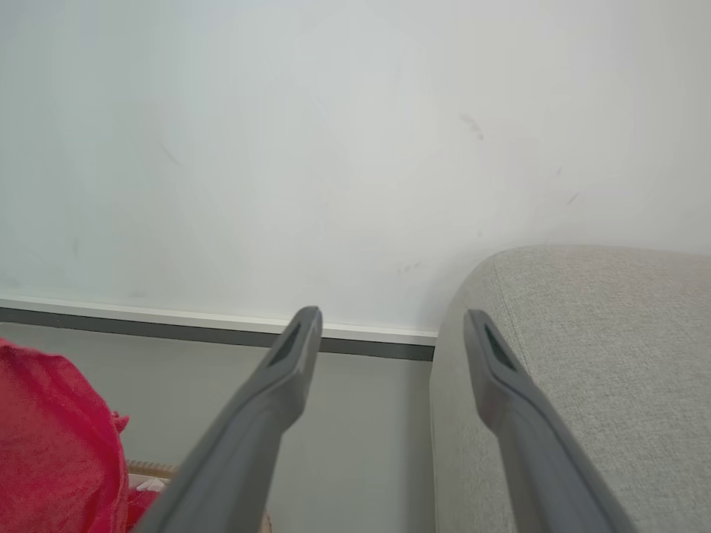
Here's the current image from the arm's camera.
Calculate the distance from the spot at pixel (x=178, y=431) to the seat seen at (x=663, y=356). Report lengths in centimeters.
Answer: It comes to 62.0 cm.
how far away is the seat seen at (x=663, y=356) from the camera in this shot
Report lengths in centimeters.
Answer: 22.0 cm or so.
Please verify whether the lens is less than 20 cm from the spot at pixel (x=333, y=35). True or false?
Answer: False
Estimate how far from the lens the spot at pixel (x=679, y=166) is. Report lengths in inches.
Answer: The depth is 17.7 in.
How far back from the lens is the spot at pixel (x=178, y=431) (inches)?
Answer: It's roughly 21.9 in from the lens.
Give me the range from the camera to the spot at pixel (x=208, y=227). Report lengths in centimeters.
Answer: 59.5 cm from the camera.
